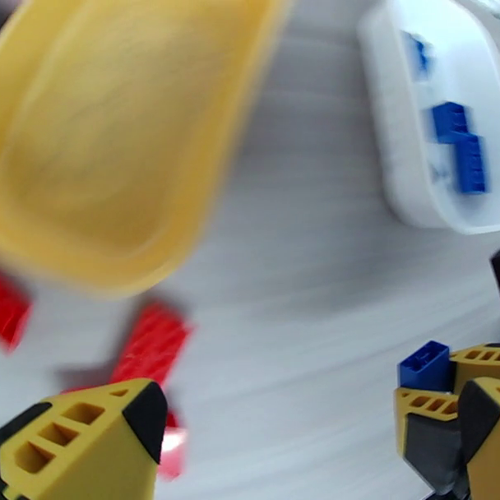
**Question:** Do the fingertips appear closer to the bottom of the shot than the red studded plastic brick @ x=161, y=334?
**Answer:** Yes.

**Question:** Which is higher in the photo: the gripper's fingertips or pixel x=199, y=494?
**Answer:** The gripper's fingertips.

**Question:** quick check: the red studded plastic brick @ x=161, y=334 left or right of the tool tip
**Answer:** Left.

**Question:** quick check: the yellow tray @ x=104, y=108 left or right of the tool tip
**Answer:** Left.

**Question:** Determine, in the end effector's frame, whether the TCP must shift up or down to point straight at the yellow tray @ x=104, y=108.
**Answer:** Up.

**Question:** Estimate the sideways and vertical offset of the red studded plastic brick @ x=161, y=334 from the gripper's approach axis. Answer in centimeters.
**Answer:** Left 8.6 cm / down 5.1 cm.

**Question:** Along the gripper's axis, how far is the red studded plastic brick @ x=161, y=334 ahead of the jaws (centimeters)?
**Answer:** 8.5 cm.

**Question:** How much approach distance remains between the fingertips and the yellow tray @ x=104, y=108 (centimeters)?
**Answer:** 15.0 cm.

